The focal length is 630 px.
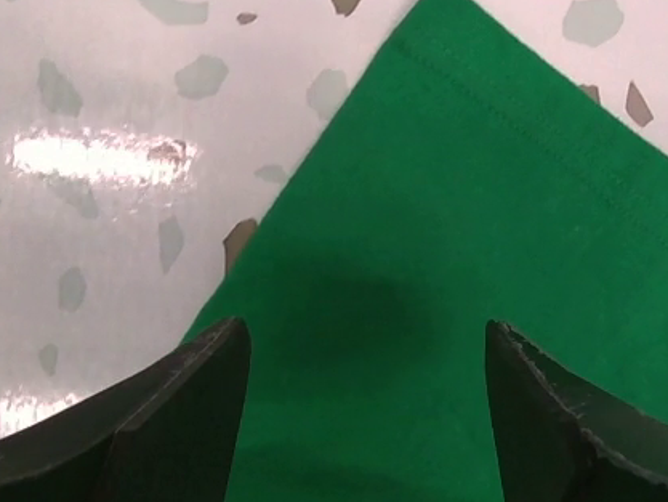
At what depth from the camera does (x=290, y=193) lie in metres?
0.176

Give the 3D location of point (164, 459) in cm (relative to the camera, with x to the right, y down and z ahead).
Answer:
(-2.5, 3.1, 9.8)

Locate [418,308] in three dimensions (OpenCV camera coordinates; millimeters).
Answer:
(25, 17, 182)

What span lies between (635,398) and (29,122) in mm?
193

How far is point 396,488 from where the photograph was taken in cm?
18.8

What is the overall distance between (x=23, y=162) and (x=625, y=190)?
17.0 cm

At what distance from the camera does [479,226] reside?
0.180 meters

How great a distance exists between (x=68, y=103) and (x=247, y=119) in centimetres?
4.6

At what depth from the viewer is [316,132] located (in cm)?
17.5

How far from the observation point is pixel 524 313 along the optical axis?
0.604ft

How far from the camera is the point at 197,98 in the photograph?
0.563 feet

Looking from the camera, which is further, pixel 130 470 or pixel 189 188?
pixel 189 188

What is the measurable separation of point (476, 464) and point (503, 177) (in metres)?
0.087

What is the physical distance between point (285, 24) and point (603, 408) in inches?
5.07

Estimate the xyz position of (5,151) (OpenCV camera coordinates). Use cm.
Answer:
(-8.6, -2.6, 17.1)

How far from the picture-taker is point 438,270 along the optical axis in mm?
181

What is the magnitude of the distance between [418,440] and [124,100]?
127 mm

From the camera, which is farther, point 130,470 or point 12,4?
point 12,4

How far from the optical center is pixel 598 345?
0.186 meters

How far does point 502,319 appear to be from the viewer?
184 mm
